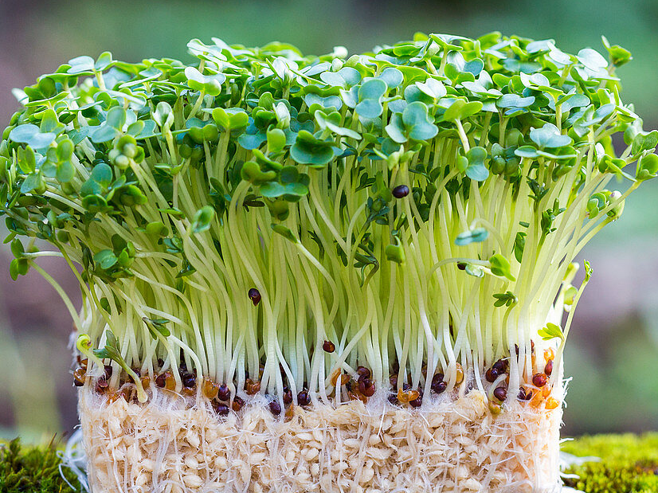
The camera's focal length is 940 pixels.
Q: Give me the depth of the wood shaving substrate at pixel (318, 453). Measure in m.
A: The wood shaving substrate at pixel (318, 453) sits about 0.131 meters away.
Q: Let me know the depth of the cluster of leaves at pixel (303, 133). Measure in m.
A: Depth: 0.116 meters.
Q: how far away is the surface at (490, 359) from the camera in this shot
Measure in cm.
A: Around 13.4 centimeters.
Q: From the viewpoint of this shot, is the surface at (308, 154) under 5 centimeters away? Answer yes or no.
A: no
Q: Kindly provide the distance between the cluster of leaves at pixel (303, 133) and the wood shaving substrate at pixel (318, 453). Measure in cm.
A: 4.5 centimeters
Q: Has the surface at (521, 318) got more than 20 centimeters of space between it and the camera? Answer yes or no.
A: no
